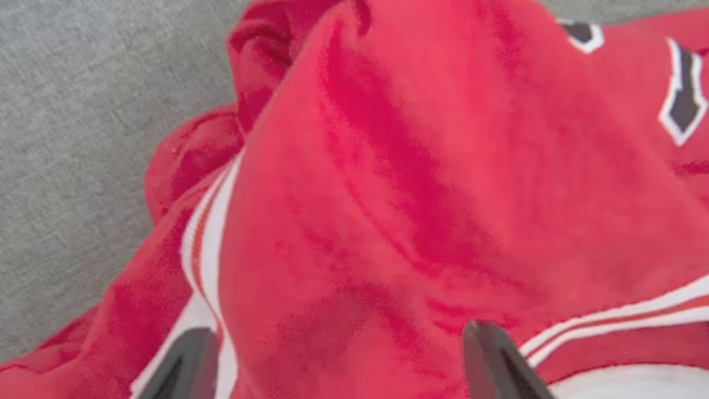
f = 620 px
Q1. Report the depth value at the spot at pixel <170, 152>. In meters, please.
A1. 0.166 m.

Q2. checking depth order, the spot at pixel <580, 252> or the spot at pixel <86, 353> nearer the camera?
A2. The spot at pixel <580, 252>.

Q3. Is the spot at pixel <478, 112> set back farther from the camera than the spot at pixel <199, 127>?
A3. No.

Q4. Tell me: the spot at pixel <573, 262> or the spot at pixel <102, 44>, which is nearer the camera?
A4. The spot at pixel <573, 262>.

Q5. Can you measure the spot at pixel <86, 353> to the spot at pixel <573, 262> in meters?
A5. 0.112 m.

